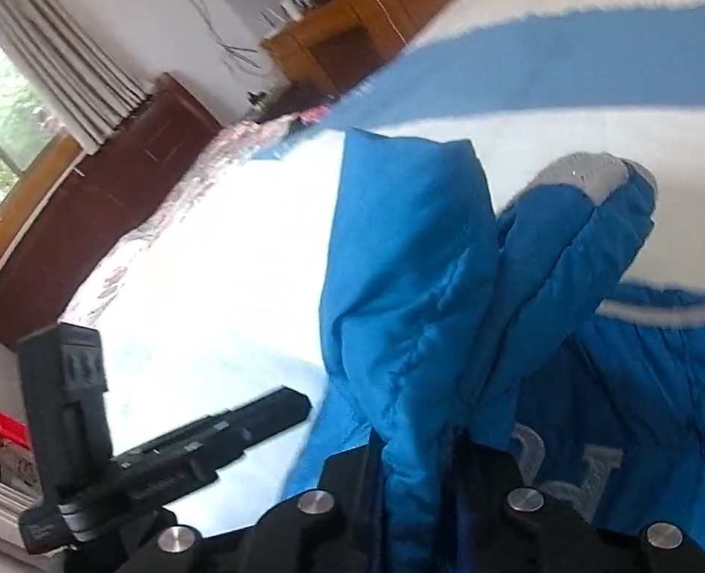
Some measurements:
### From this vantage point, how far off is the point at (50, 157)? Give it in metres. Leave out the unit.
2.036

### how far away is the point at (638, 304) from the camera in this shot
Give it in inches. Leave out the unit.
9.3

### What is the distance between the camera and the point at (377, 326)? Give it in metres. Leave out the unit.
0.107

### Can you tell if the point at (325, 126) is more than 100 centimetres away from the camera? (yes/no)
No.

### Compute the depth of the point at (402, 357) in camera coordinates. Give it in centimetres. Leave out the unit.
10.1

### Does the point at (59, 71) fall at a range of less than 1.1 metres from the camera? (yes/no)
No.

